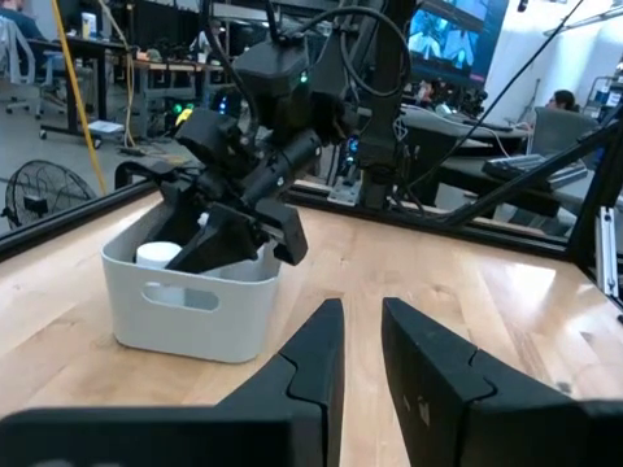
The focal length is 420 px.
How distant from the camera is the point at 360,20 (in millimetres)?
470

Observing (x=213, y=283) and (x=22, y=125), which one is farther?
(x=22, y=125)

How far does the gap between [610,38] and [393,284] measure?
11.310ft

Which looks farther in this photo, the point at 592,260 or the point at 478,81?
the point at 478,81

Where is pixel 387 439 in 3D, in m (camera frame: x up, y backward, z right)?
(-0.148, -0.298, 0.055)

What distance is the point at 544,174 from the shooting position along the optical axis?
70.0 centimetres

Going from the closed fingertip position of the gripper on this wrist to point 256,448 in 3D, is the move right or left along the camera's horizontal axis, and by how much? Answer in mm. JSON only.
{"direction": "left", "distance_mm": 17}

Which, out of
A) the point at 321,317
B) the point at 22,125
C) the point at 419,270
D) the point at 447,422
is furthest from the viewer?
the point at 22,125

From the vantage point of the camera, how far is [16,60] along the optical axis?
3809 mm

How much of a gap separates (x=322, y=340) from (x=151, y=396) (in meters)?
0.27

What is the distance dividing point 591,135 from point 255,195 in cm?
59.3

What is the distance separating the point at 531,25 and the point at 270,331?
124.39 inches

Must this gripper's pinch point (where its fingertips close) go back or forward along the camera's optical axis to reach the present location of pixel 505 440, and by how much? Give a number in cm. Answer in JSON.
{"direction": "back", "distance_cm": 6.2}

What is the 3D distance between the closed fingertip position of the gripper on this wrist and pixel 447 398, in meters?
0.05

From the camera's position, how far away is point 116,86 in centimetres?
369.8

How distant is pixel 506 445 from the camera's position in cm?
4.7

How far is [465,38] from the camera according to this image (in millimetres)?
1498

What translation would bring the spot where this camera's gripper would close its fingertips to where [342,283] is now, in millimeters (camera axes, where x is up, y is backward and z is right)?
(-40, -401, 25)

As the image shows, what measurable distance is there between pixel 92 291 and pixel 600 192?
0.74 metres

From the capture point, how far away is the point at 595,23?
9.691 ft

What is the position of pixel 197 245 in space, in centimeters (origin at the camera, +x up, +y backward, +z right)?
(-1.0, -34.6, -9.3)

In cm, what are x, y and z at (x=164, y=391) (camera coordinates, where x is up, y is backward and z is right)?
(-11.6, -31.0, -10.9)

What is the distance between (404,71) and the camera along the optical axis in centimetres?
62.3

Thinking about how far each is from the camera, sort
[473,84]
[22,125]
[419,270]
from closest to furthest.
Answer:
[419,270] < [473,84] < [22,125]

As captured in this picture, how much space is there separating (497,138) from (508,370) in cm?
131.4

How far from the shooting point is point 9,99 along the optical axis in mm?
4086

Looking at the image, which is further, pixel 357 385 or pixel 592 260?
pixel 592 260
